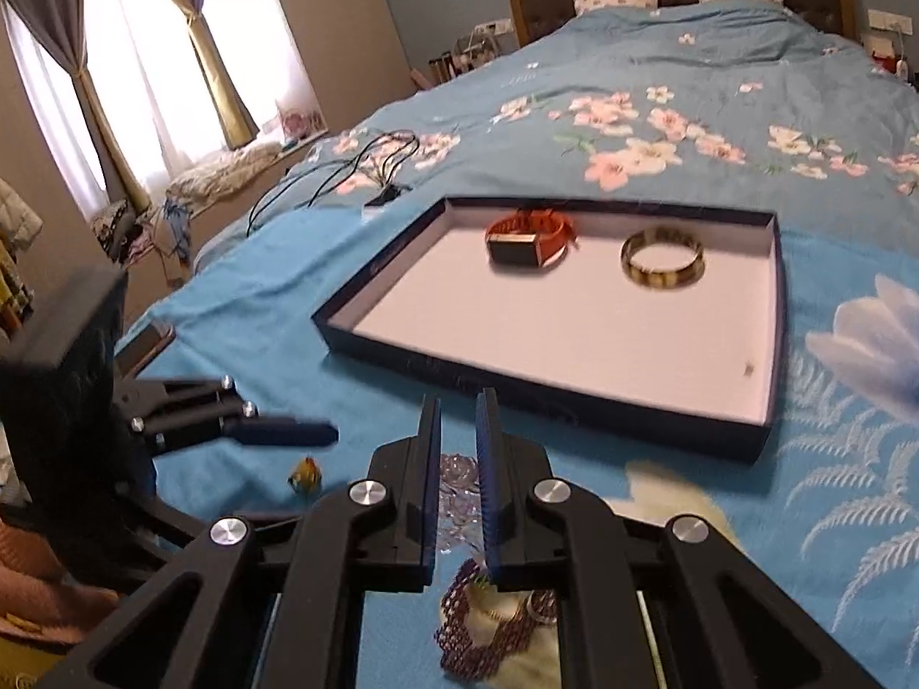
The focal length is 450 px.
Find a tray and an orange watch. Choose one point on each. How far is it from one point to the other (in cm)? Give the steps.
Tray: at (576, 343), depth ~ 26.6 cm
Orange watch: at (531, 237), depth ~ 32.9 cm
Difference in the image plane ~ 7.4 cm
Depth difference = 32.9 - 26.6 = 6.3 cm
Straight-line distance = sqrt(difference in the image plane**2 + depth difference**2) = sqrt(7.4**2 + 6.3**2) = 9.7 cm
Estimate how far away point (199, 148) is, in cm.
224.9
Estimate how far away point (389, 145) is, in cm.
112.8
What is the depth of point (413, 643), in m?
0.149
